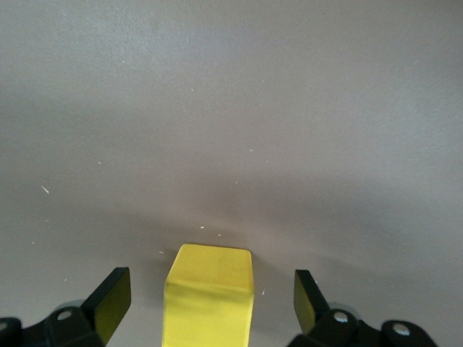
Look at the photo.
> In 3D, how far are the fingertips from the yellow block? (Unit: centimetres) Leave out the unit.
1.1
